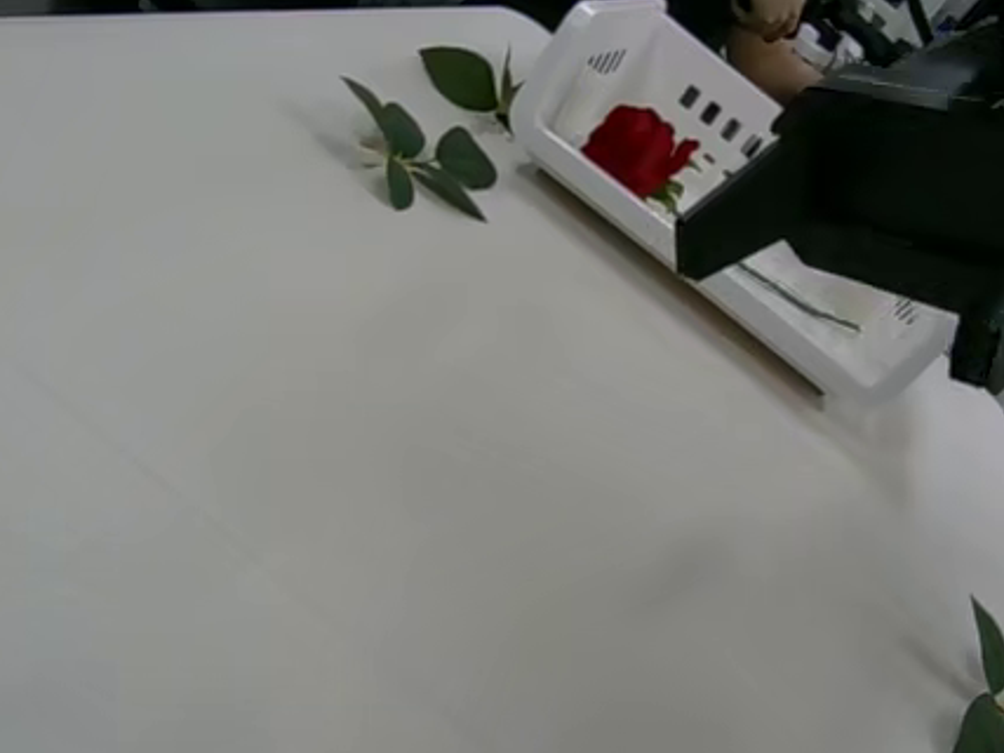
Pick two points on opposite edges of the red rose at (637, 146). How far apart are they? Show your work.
Physical span: about 7.0 cm
Edges: (604, 121), (675, 175)
Span in pixels = sqrt((675 - 604)^2 + (175 - 121)^2) = 89 px
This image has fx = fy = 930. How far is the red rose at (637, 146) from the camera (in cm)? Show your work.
Distance = focal length * physical span / span in pixels = 930 * 7.0 / 89 = 73.1 cm
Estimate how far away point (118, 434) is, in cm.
32.9
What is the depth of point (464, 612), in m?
0.363
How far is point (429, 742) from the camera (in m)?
0.314
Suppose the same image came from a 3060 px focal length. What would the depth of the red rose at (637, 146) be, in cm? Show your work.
Distance = focal length * physical span / span in pixels = 3060 * 7.0 / 89 = 240.7 cm
